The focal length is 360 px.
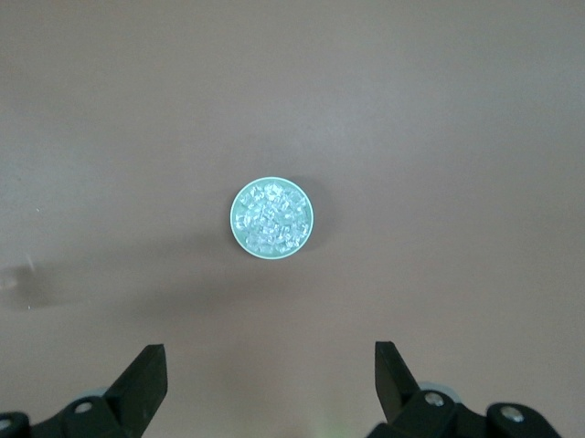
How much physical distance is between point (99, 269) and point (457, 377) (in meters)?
0.699

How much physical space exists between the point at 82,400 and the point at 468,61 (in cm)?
69.3

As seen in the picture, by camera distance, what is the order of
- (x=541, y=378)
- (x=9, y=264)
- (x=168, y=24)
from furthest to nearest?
(x=541, y=378)
(x=9, y=264)
(x=168, y=24)

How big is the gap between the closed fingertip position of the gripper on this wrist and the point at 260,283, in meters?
0.483

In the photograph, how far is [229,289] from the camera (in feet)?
2.103

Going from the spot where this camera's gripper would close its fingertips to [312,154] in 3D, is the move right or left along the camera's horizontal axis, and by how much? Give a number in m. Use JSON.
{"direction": "right", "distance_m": 0.041}

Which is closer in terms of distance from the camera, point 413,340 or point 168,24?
point 168,24

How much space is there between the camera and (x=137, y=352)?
2.139 feet

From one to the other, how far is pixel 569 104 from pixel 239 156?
58.1cm

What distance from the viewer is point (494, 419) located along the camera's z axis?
0.308ft

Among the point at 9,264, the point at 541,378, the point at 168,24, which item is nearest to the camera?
the point at 168,24

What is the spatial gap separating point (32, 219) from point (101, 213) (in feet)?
0.404

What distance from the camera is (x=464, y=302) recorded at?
2.151ft

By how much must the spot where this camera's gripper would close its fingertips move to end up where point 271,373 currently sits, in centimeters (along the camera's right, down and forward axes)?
(-3.2, 22.9, 50.0)

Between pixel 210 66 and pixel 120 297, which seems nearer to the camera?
pixel 210 66

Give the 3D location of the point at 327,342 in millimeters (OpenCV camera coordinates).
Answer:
(62, 228, 659)

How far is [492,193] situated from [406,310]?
10.32 inches

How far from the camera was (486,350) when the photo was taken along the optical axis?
67.0 centimetres

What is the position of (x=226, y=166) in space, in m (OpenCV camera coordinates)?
(-0.118, -0.093, 0.612)

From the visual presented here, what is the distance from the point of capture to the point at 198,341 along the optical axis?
2.139 feet

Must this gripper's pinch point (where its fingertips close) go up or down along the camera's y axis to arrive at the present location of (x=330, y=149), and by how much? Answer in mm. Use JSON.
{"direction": "up", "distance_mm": 183}

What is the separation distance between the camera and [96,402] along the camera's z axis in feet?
0.346

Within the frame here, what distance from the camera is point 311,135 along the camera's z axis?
609 mm

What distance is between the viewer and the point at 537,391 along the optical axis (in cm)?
68.3

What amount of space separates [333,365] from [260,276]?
220 mm

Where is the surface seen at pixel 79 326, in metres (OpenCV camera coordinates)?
(-0.395, 0.194, 0.642)

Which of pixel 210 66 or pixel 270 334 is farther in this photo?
pixel 270 334
